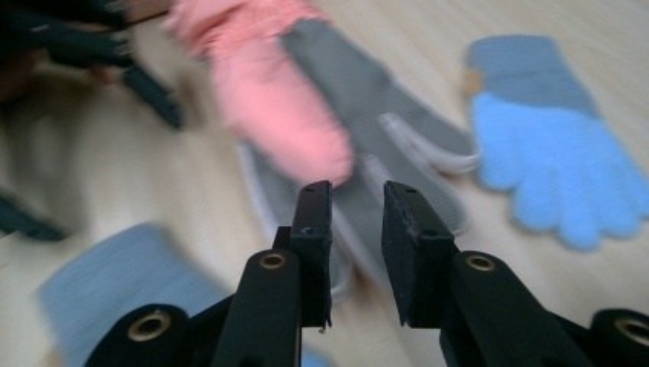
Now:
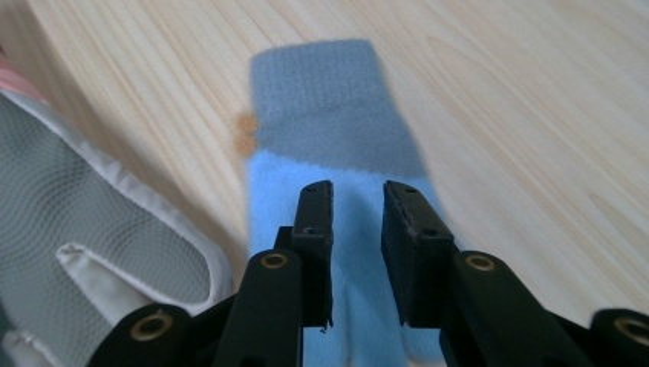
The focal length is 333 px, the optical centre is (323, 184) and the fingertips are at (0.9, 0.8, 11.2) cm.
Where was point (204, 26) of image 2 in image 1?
[430, 26]
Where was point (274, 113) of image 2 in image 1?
[491, 73]
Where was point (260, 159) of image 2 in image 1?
[483, 97]
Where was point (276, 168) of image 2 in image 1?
[493, 104]
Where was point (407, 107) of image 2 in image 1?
[583, 79]
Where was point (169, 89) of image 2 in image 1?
[411, 57]
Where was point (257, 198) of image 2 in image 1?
[481, 120]
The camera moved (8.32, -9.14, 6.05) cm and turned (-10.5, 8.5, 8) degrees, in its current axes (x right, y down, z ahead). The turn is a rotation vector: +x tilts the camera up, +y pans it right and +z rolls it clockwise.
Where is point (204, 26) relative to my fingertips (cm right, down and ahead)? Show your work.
Same point in image 1: (430, 26)
Lens distortion: small
With the camera's turn undone = (430, 26) rotated by (10.5, -8.5, -8) degrees = (358, -61)
Parallax in x = 358 - 204 = 154 px
Pixels from centre = 358 - 323 = 35 px
Depth = (focal length * move right - pixels from centre * move ahead) / parallax = (333 * 8.32 - 35 * 6.05) / 154 = (2770.56 - 211.75) / 154 = 2558.81 / 154 = 16.6 cm
Right of the camera = (x - centre x) * depth / focal length = (204 - 323) * 16.6 / 333 = -5.9 cm
Down from the camera = (y - centre y) * depth / focal length = (26 - 184) * 16.6 / 333 = -7.9 cm
From the fingertips = (right, down, depth) - fingertips = (-5.9, -7.9, 16.6) - (0.9, 0.8, 11.2) = (-6.8, -8.7, 5.4) cm
Would closing now pinch that exact spot? no
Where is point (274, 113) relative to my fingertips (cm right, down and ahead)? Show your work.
Same point in image 1: (491, 73)
Lens distortion: small
With the camera's turn undone = (491, 73) rotated by (10.5, -8.5, -8) degrees = (423, -11)
Parallax in x = 423 - 274 = 149 px
Pixels from centre = 423 - 323 = 100 px
Depth = (focal length * move right - pixels from centre * move ahead) / parallax = (333 * 8.32 - 100 * 6.05) / 149 = (2770.56 - 605) / 149 = 2165.56 / 149 = 14.5 cm
Right of the camera = (x - centre x) * depth / focal length = (274 - 323) * 14.5 / 333 = -2.1 cm
Down from the camera = (y - centre y) * depth / focal length = (113 - 184) * 14.5 / 333 = -3.1 cm
From the fingertips = (right, down, depth) - fingertips = (-2.1, -3.1, 14.5) - (0.9, 0.8, 11.2) = (-3.0, -3.9, 3.3) cm
Would closing now pinch that exact spot? no
